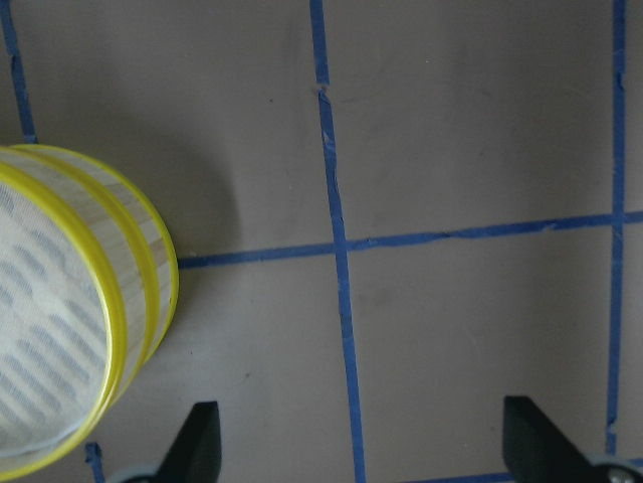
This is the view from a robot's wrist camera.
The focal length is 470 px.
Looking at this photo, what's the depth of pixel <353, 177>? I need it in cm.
Approximately 38.6 cm
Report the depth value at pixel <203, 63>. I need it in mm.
Approximately 370 mm
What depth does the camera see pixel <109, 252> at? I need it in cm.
Approximately 29.2 cm
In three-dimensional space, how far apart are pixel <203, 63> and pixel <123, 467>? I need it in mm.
Approximately 372 mm
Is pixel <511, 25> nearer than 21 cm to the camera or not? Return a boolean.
False
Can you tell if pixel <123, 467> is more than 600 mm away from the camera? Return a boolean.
False
